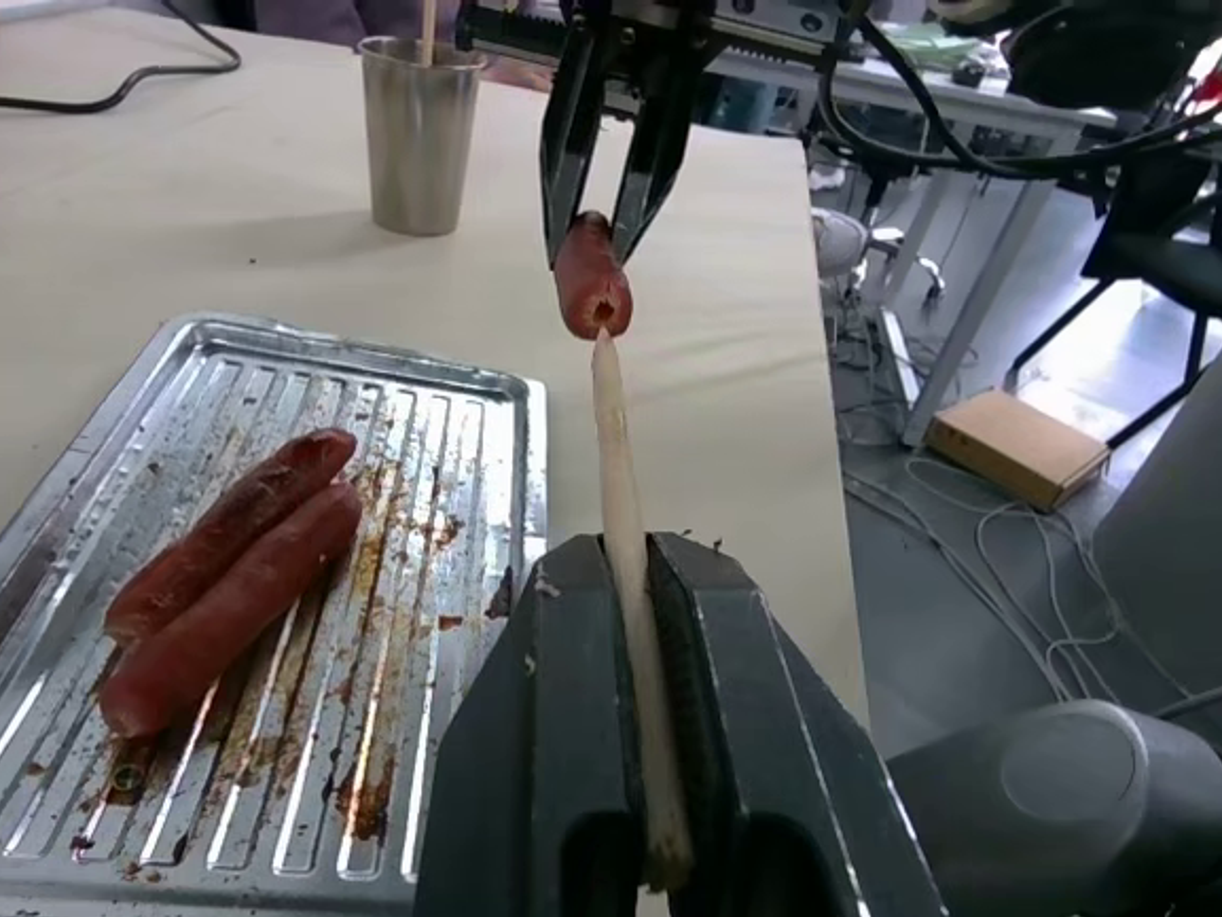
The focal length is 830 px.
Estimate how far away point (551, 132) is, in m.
0.257
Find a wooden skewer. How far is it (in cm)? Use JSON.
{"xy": [623, 534], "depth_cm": 9.6}
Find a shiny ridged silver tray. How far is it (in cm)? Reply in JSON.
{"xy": [242, 846], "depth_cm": 16.5}
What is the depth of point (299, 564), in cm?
21.4
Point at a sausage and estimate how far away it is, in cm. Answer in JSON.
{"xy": [164, 678], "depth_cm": 18.3}
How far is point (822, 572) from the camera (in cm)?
27.0
